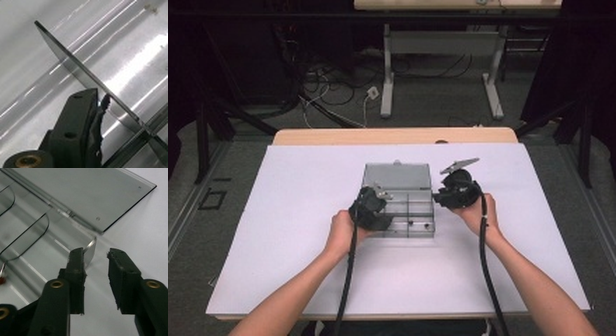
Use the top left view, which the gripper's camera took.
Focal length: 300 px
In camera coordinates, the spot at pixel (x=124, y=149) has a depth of 3.8 in.
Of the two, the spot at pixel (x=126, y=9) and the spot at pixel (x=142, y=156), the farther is the spot at pixel (x=126, y=9).
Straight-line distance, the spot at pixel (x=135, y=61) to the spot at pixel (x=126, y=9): 1.1 in.
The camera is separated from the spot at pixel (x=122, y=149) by 3.7 in.
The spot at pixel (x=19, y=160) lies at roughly 2.4 in from the camera.
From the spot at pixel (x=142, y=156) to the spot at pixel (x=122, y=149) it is 0.9 in.
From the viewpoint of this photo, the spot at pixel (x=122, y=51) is 5.3 in away.
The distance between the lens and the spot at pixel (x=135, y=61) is 5.2 in.
